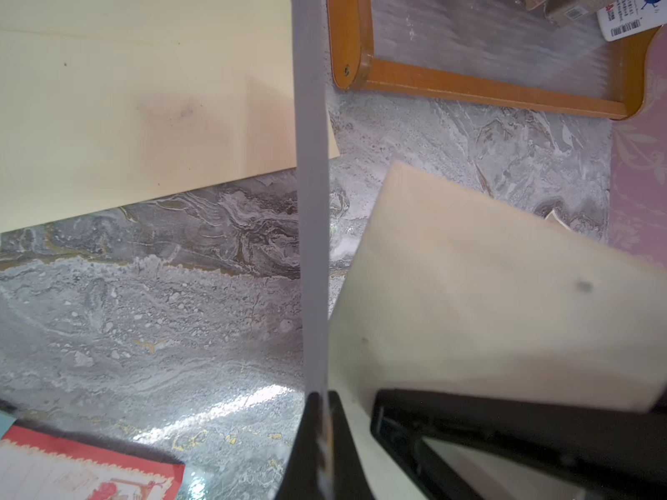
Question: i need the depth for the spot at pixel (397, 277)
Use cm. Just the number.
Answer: 8.2

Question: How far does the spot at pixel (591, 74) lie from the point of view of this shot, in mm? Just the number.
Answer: 392

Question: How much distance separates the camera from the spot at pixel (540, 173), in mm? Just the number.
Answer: 373

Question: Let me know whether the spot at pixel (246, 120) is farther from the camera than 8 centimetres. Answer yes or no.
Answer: Yes.

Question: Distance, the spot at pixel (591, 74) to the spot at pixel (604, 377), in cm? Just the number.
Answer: 50.3

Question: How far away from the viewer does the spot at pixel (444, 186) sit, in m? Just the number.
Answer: 0.073

